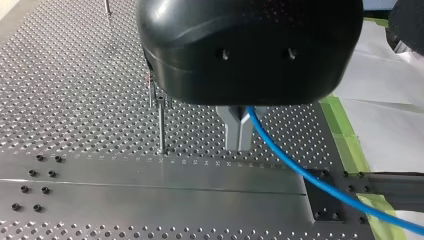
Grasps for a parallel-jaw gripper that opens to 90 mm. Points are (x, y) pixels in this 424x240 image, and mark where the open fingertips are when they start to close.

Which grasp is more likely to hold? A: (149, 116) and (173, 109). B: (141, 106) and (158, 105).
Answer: A

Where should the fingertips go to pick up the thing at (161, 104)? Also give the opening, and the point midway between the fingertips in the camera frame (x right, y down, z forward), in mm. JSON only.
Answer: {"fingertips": [[151, 112], [172, 112]], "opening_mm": 34, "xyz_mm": [-86, -27, 485]}

